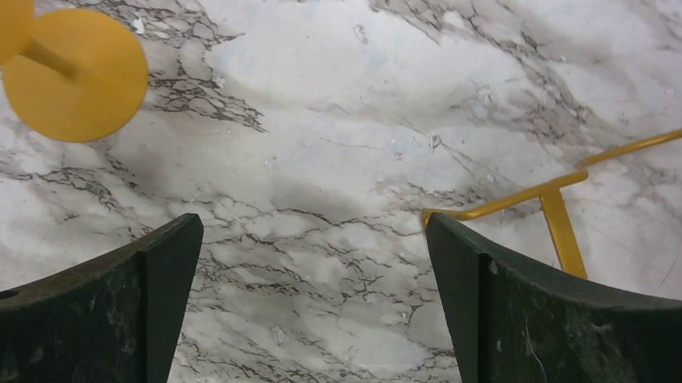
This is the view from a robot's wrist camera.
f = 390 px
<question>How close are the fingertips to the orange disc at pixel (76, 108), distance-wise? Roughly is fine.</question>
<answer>Approx. 154 millimeters</answer>
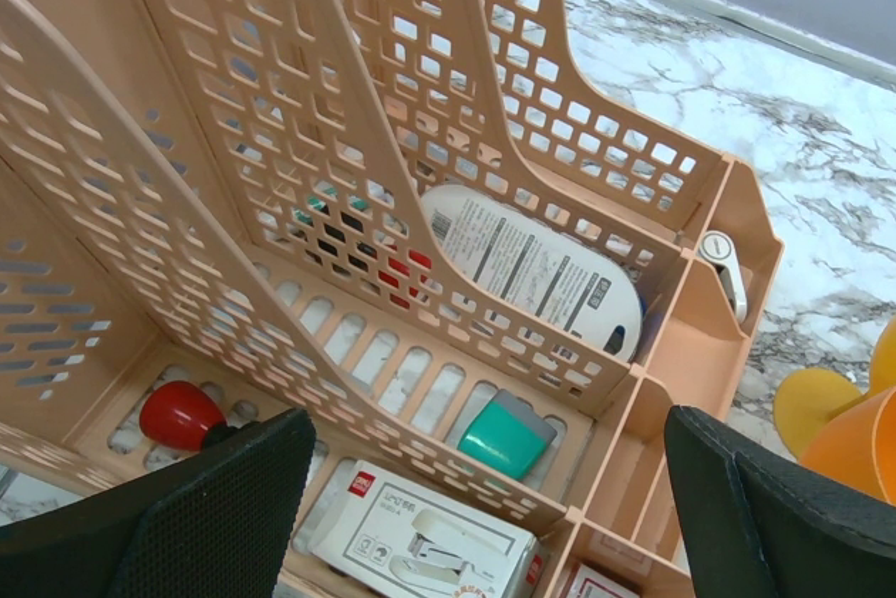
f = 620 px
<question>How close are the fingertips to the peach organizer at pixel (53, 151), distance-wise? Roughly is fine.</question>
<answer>Approx. 162 millimeters</answer>
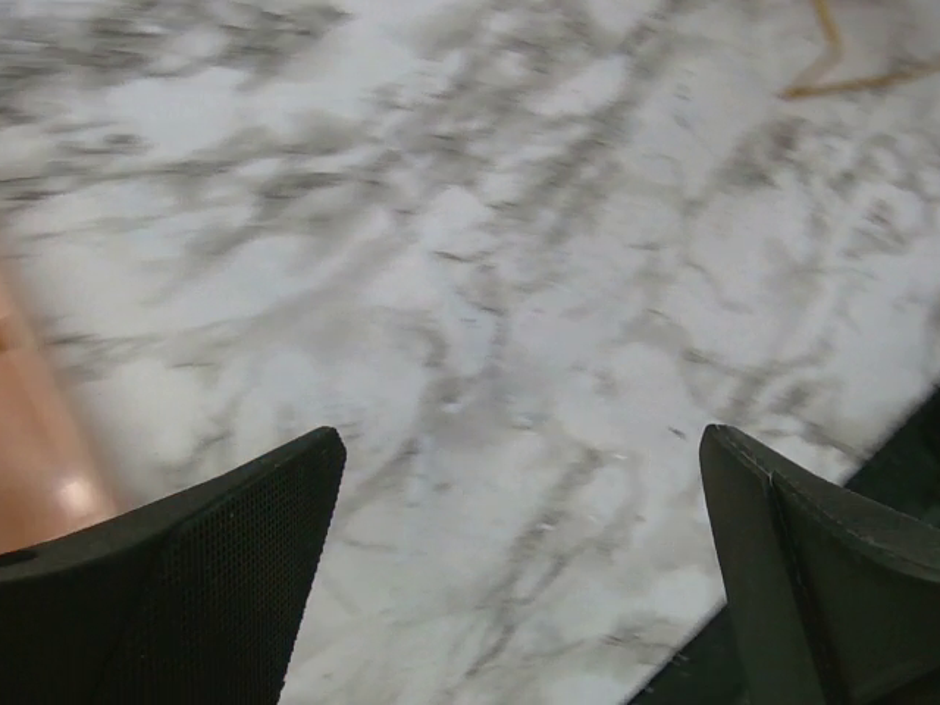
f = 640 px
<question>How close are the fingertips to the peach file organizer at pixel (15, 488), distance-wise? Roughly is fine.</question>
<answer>Approx. 211 millimeters</answer>
